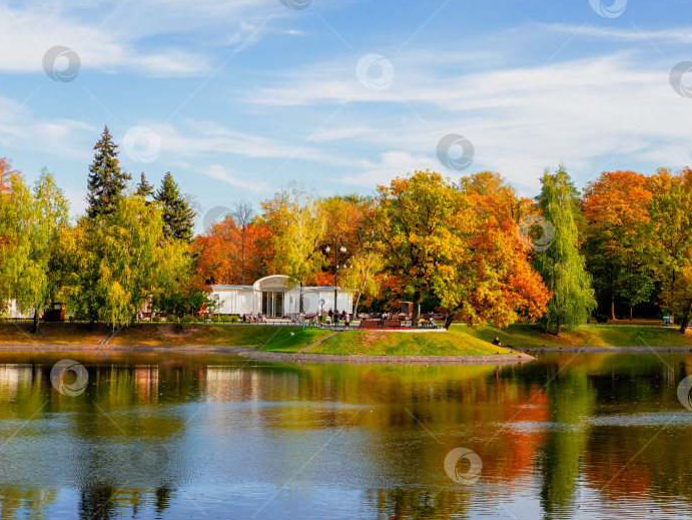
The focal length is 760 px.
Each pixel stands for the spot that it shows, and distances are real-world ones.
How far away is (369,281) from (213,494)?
5969 cm

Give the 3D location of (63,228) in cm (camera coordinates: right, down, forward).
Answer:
(-2532, -279, 6817)

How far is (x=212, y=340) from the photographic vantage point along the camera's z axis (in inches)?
2604

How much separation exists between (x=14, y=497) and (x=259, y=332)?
51.4 m

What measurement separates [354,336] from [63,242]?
28.3 m

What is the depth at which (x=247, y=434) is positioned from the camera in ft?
75.5

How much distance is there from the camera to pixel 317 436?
22.8 metres

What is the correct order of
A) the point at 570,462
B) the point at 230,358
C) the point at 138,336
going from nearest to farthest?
the point at 570,462 → the point at 230,358 → the point at 138,336

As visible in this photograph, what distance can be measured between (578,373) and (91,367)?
29.6 m

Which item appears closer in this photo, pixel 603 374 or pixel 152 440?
pixel 152 440

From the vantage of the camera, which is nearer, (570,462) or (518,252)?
(570,462)

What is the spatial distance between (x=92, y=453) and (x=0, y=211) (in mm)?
50527

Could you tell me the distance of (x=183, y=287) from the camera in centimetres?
6916

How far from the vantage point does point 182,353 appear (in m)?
60.0

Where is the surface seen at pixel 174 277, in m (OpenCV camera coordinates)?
(-15.55, 1.54, 68.97)

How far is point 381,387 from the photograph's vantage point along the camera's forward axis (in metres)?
36.6

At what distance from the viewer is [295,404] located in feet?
97.7

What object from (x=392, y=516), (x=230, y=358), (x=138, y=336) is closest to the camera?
(x=392, y=516)

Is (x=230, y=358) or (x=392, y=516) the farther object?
(x=230, y=358)

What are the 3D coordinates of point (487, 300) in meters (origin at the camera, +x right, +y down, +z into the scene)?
(11.82, 3.35, 63.07)

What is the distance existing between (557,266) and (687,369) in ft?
74.3

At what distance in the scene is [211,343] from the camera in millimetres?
65579

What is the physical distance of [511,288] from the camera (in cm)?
6651
